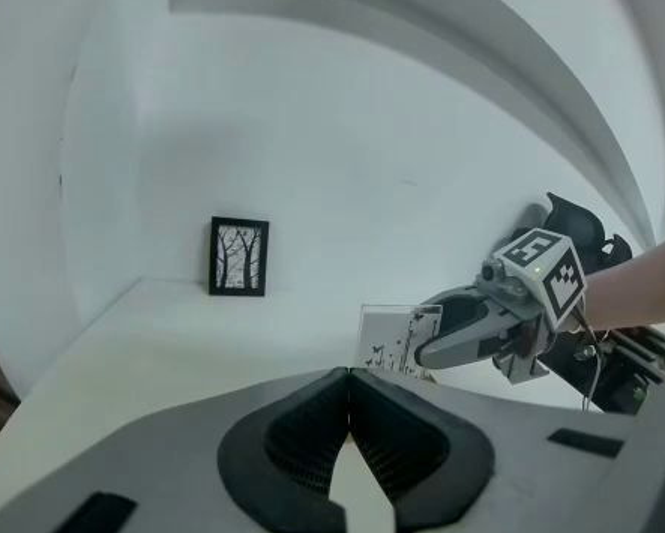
From the look of it, the spot at (355, 131) is 419 mm from the camera.
The spot at (422, 370) and the spot at (520, 125) differ in depth, and the closer of them is the spot at (422, 370).
The card seen at (398, 338) has a depth from the camera of 207 mm.
